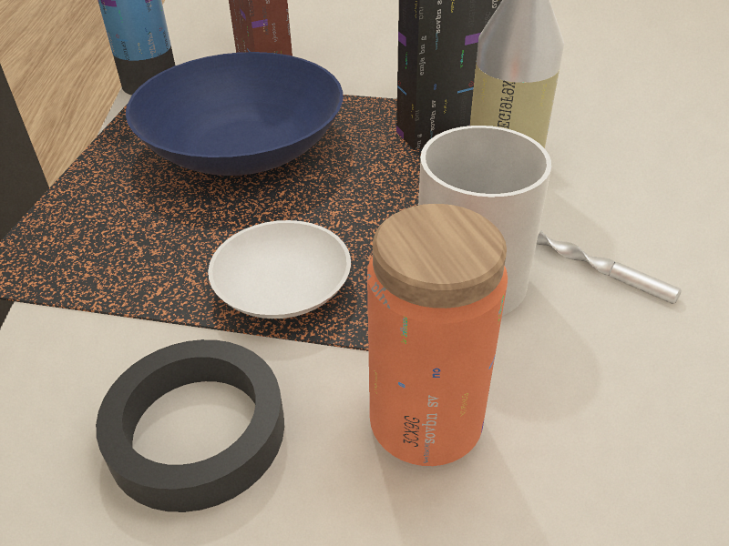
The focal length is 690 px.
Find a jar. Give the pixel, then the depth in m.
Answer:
[433,329], 0.311 m

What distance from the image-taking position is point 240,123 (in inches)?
26.34

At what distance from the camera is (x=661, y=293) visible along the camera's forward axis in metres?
0.483

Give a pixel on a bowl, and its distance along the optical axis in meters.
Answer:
(280,268), 0.510 meters

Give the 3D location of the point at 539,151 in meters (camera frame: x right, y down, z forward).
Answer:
(0.113, -0.078, 0.443)

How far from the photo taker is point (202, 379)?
43.9 cm

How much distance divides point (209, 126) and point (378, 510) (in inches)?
16.82

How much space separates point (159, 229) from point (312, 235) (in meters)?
0.130

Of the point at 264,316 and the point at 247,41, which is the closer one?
the point at 264,316

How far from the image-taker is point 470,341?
0.320 metres

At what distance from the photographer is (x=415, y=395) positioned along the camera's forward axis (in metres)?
0.345

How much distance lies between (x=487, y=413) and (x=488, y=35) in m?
0.271

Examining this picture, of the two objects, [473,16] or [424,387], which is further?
[473,16]

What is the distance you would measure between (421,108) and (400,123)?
39mm

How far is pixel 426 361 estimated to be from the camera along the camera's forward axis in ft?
1.070

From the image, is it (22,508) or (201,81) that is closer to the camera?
(22,508)

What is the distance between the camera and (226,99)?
681mm

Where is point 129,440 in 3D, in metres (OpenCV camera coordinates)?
(-0.137, 0.098, 0.401)

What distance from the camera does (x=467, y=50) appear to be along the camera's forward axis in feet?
1.941
